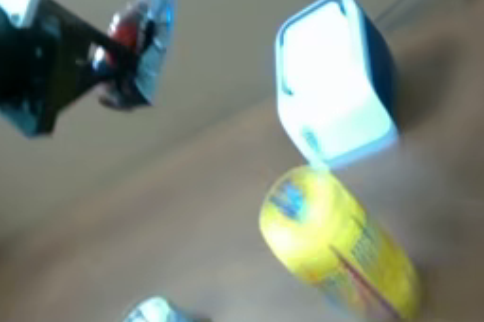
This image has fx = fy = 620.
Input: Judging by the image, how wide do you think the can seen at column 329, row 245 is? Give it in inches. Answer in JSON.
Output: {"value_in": 2.0}
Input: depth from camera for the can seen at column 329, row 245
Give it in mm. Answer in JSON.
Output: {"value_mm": 335}
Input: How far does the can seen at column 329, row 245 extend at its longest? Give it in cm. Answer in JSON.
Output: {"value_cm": 11.1}
